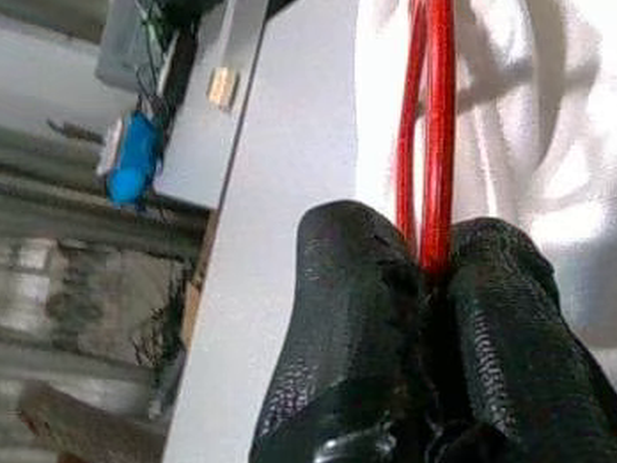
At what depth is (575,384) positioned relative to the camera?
6.3 cm

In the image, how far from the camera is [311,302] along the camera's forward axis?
0.074m

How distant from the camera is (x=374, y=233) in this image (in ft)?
0.272

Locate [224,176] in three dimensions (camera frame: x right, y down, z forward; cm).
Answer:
(-9.9, -6.6, 86.5)

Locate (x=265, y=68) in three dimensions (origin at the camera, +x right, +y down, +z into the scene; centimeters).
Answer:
(-4.8, -18.2, 79.2)

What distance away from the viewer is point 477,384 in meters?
0.065

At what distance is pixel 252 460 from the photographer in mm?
66

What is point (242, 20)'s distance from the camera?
0.971 m

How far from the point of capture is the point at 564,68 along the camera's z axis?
0.187 meters

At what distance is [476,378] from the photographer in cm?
6.5

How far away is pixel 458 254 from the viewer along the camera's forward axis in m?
0.086
